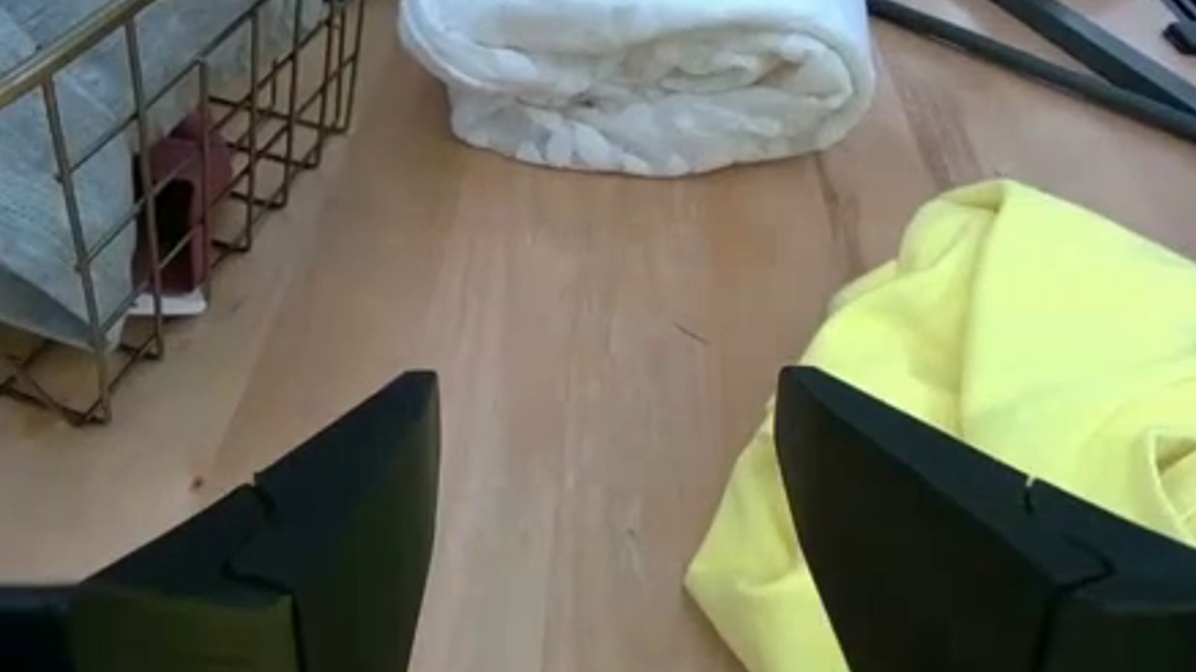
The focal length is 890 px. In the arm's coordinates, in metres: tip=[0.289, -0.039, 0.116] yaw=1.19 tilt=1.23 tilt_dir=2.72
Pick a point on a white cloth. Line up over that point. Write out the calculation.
White cloth: at (637, 31)
Going straight down, the gripper lands: below the picture
Error right in the picture: about 0.036 m
Error up in the picture: about 0.209 m
Picture right, in the arm's axes = (cos(yaw), sin(yaw)) = (cos(1.19), sin(1.19)) = (0.372, 0.928)
Picture up, in the arm's axes = (-sin(yaw), cos(yaw)) = (-0.928, 0.372)
Move = error right * picture right + error up * picture up = 0.036 * (0.372, 0.928) + 0.209 * (-0.928, 0.372) = (-0.181, 0.111) m
Goal = tip + move = (0.289, -0.039) + (-0.181, 0.111) = (0.108, 0.072) m
Length of the move = sqrt((-0.181)^2 + 0.111^2) = 0.212 m
Lined up already (within 0.02 m)? 0.212 >= 0.02, so no
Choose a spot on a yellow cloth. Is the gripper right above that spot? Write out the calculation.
Yellow cloth: at (1118, 367)
Going straight down, the gripper lands: below the picture
Error right in the picture: about 0.143 m
Error up in the picture: about 0.073 m
Picture right, in the arm's axes = (cos(yaw), sin(yaw)) = (cos(1.19), sin(1.19)) = (0.372, 0.928)
Picture up, in the arm's axes = (-sin(yaw), cos(yaw)) = (-0.928, 0.372)
Move = error right * picture right + error up * picture up = 0.143 * (0.372, 0.928) + 0.073 * (-0.928, 0.372) = (-0.015, 0.160) m
Goal = tip + move = (0.289, -0.039) + (-0.015, 0.160) = (0.274, 0.121) m
Length of the move = sqrt((-0.015)^2 + 0.160^2) = 0.161 m
Lined up (within 0.02 m)? 0.161 >= 0.02, so no
